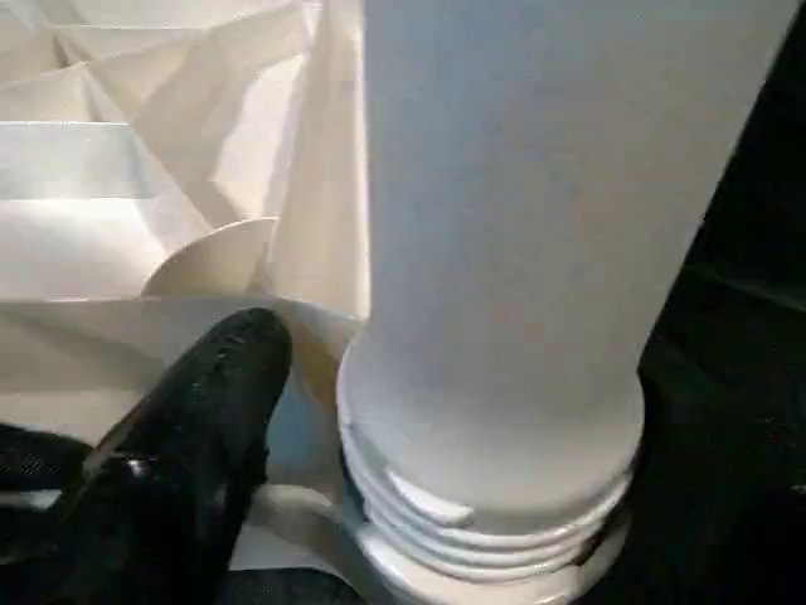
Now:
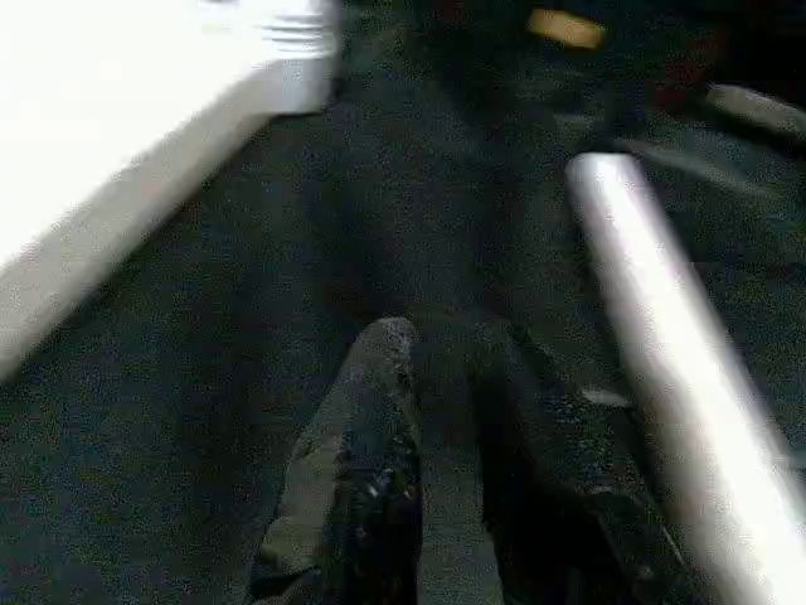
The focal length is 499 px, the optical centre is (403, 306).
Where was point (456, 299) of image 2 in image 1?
out of view
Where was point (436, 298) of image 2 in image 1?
out of view
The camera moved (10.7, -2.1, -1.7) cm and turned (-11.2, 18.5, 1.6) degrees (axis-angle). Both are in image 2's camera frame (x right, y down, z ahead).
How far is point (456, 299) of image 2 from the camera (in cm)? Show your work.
In image 1: out of view, so can't triangulate
Estimated depth ≈ 25.2 cm
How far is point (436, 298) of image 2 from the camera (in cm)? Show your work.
In image 1: out of view, so can't triangulate
Estimated depth ≈ 24.9 cm
